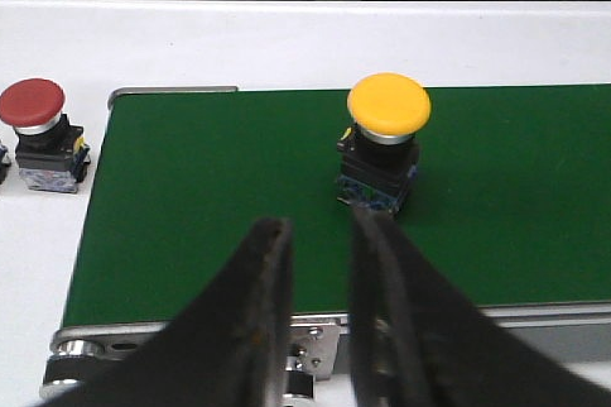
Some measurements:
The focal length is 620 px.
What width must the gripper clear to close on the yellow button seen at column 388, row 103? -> ~1.5 inches
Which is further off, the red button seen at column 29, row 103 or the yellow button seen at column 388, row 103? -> the red button
